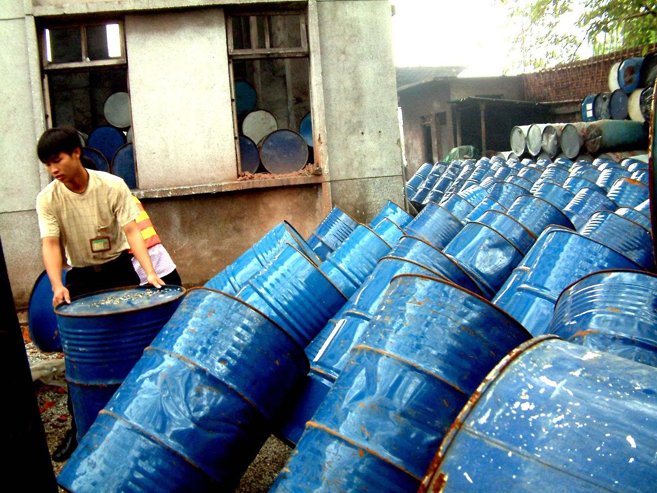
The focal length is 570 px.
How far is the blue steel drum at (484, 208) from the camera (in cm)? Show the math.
Edge pixels: (462, 222), (506, 208)
Real size ≈ 34.1 cm
Size in the image = sqrt((506 - 462)^2 + (222 - 208)^2) = 46 px
Depth = focal length * real size / size in the image = 570 * 34.1 / 46 = 422.5 cm
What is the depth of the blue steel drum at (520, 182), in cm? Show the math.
Edge pixels: (507, 177), (532, 187)
Real size ≈ 28.8 cm
Size in the image = sqrt((532 - 507)^2 + (187 - 177)^2) = 27 px
Depth = focal length * real size / size in the image = 570 * 28.8 / 27 = 608.0 cm
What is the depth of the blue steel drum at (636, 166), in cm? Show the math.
Edge pixels: (624, 166), (647, 168)
Real size ≈ 26.4 cm
Size in the image = sqrt((647 - 624)^2 + (168 - 166)^2) = 23 px
Depth = focal length * real size / size in the image = 570 * 26.4 / 23 = 654.3 cm
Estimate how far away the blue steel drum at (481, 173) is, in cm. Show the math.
Edge pixels: (470, 179), (489, 167)
Real size ≈ 33.7 cm
Size in the image = sqrt((489 - 470)^2 + (179 - 167)^2) = 22 px
Depth = focal length * real size / size in the image = 570 * 33.7 / 22 = 873.1 cm
